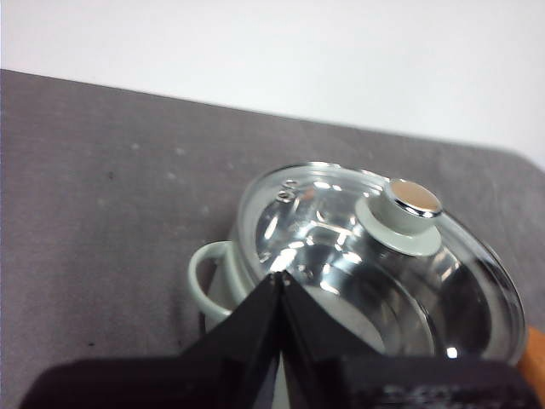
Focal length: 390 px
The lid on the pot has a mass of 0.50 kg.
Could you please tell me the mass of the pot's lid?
0.50 kg
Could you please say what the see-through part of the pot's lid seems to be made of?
It seems to be made of clear glass.
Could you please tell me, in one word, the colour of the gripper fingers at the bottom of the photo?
Black
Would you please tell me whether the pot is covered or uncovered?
Covered with its lid
I want to know how far the spot at x=246, y=88 is from the lid located at x=341, y=247. (Unit: millimeters)
475 mm
